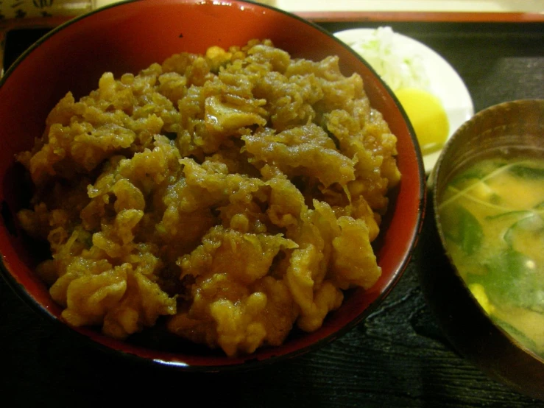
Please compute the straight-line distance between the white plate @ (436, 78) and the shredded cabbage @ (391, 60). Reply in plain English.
About 2.4 centimetres, straight-line.
